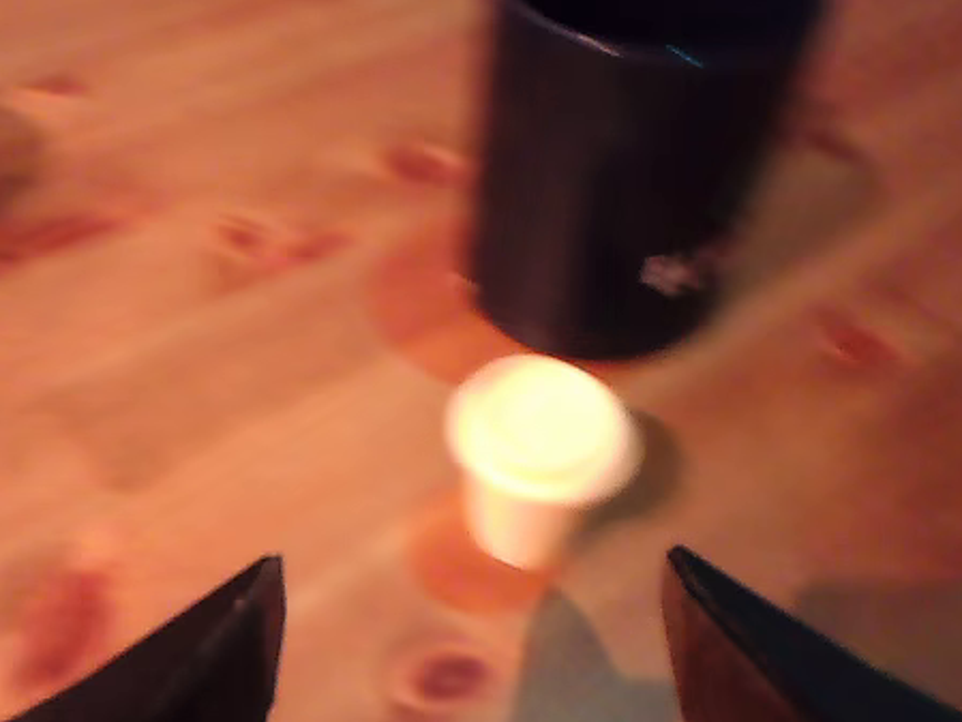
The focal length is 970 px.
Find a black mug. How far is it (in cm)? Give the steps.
Location: (637, 127)
Opposite edges: (482, 116), (779, 144)
Span in pixels = sqrt((779 - 482)**2 + (144 - 116)**2) = 298 px
Actual span ~ 7.3 cm
Distance = focal length * actual span / span in pixels = 970 * 7.3 / 298 = 23.8 cm
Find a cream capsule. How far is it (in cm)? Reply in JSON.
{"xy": [538, 455], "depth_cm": 20.0}
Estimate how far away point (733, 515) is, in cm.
24.1
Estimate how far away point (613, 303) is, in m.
0.26
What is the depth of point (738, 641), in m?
0.10
